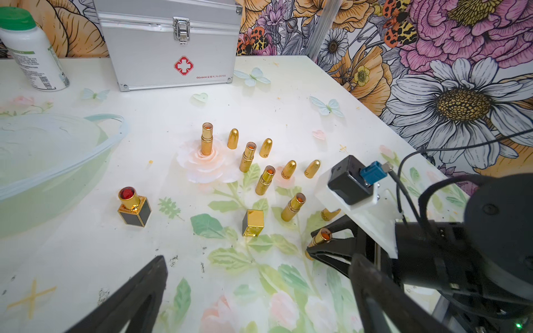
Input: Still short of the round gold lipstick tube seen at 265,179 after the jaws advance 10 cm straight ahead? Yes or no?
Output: Yes
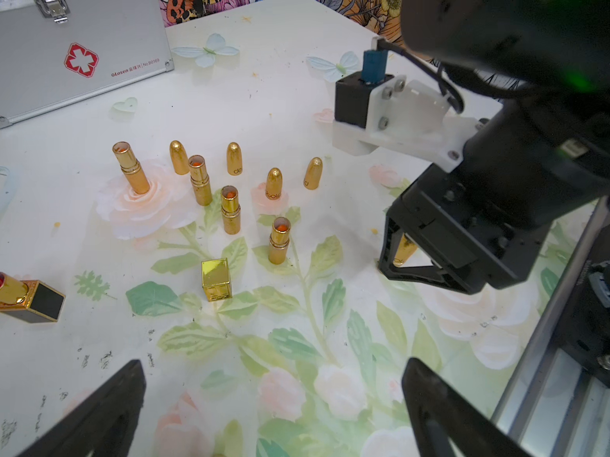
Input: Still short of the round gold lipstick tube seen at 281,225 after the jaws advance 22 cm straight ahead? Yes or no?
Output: No
